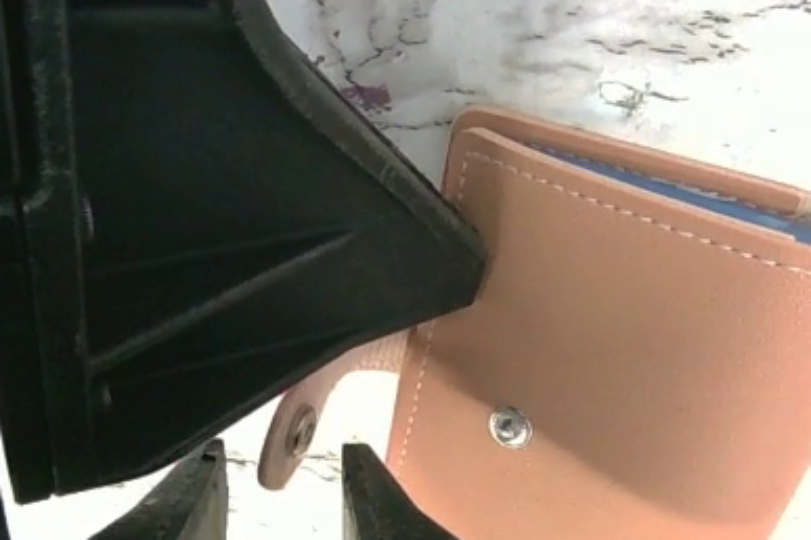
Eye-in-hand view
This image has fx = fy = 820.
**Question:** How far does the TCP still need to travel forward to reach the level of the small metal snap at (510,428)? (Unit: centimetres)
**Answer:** 1.1 cm

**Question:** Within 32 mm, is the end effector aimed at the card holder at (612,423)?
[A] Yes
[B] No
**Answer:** [B]

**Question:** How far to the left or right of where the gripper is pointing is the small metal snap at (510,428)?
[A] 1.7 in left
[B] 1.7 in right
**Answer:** [B]

